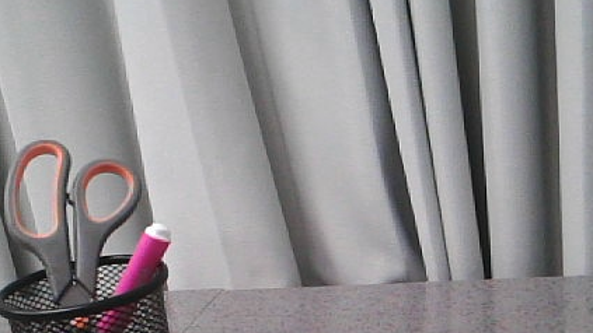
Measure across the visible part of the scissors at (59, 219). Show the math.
Actual size: about 6.3 cm
Edges: (4, 194), (104, 241)
Size in the image = sqrt((104 - 4)^2 + (241 - 194)^2) = 110 px
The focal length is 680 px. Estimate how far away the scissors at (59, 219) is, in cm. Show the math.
Depth = focal length * actual size / size in the image = 680 * 6.3 / 110 = 38.9 cm
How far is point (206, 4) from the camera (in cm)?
57.8
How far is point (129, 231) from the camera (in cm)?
66.9
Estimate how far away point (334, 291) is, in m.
0.600
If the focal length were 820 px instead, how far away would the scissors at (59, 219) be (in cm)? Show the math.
Depth = focal length * actual size / size in the image = 820 * 6.3 / 110 = 47.0 cm
